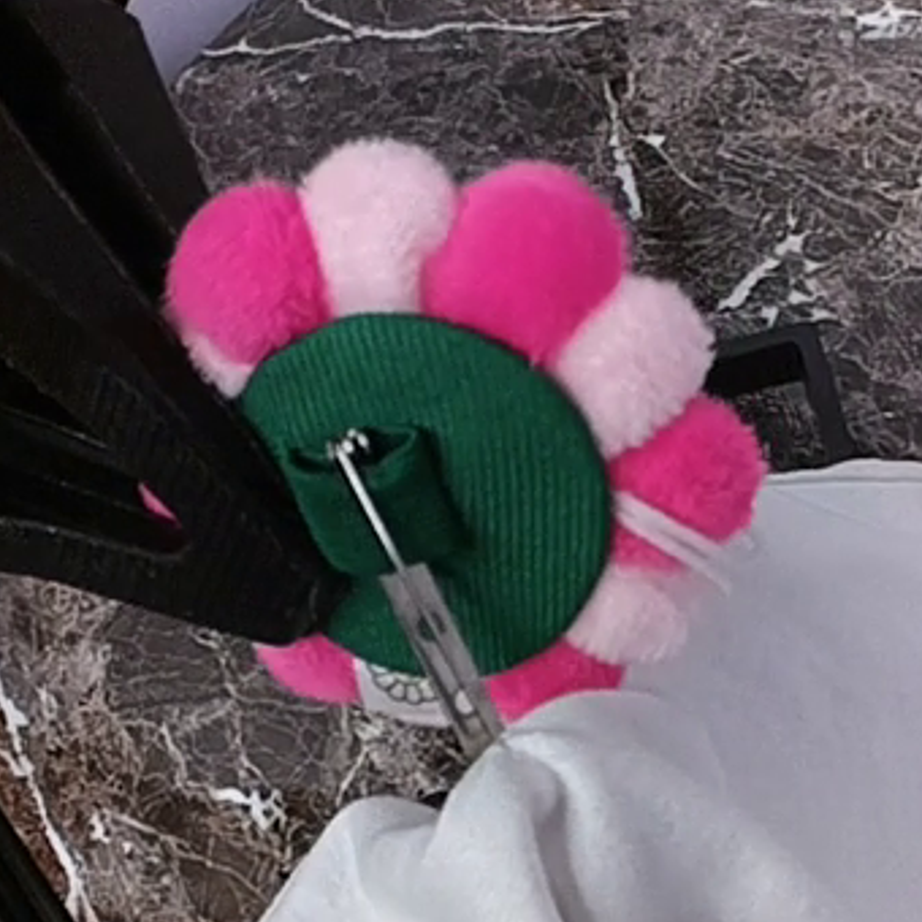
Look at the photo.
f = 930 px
Estimate depth: the pink petal at pixel x=532, y=253. [cm] Number only.

7.8

How wide does the hand have to open to take the pink petal at pixel x=532, y=253 in cm? Number only.

1.5

The pink petal at pixel x=532, y=253 and the metal pin at pixel x=413, y=592: distance in cm? Number only.

3.6

